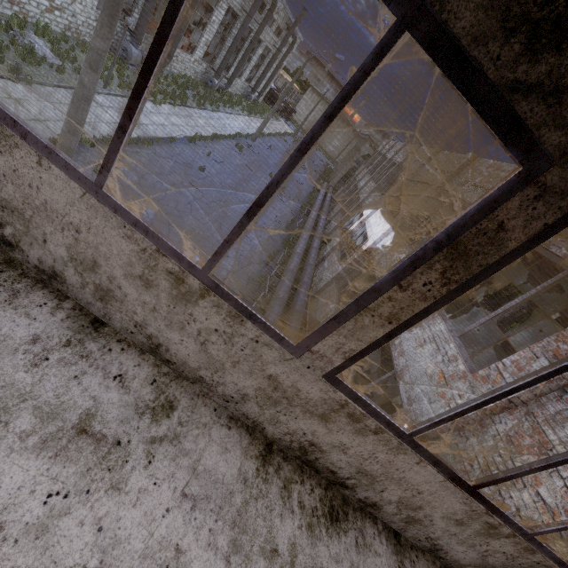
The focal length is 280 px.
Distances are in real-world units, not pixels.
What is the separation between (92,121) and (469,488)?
16190 mm

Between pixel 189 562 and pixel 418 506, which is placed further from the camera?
pixel 418 506

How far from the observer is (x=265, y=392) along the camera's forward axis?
2016mm

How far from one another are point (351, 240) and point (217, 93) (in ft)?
87.9

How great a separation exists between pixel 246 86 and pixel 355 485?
163ft

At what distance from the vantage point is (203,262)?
1095 cm

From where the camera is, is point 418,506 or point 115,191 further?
point 115,191

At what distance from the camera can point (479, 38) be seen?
3.20 ft

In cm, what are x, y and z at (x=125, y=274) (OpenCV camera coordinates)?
(-98, -6, 176)

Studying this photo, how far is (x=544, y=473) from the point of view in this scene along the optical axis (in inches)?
125

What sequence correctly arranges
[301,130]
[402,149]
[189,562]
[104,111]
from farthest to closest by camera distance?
1. [301,130]
2. [402,149]
3. [104,111]
4. [189,562]

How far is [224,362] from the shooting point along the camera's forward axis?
1953 mm

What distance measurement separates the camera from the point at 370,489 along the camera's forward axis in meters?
2.31

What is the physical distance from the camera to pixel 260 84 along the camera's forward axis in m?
45.6

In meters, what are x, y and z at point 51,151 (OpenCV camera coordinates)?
(-1.21, -0.69, 1.48)

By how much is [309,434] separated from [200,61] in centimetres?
3544

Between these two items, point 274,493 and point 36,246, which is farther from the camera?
point 274,493

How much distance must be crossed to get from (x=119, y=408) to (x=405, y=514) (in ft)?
7.96

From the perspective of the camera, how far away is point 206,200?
14.3 meters

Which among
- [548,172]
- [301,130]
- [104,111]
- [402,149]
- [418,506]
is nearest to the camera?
[548,172]

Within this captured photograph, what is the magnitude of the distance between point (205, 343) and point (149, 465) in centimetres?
74

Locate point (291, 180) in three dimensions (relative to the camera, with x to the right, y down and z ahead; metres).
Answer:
(0.77, -10.49, 28.81)

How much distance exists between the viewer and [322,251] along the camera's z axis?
19.8 m
